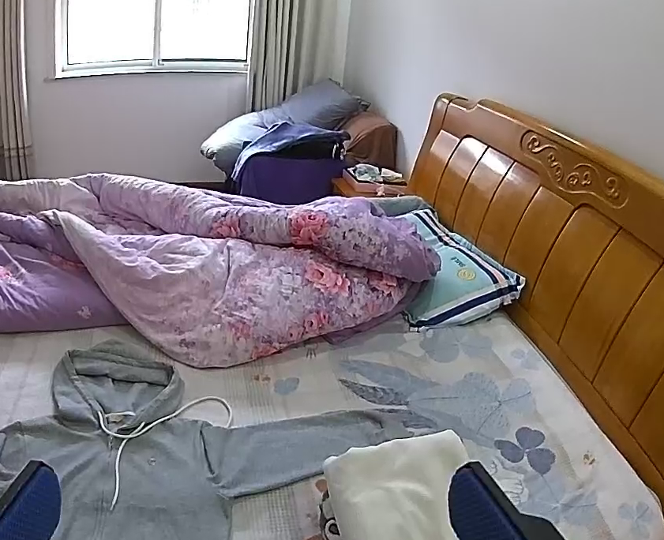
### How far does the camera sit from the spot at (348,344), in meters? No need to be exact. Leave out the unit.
1.29

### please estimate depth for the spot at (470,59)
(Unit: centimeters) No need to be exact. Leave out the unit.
198

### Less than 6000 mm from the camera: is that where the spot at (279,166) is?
Yes

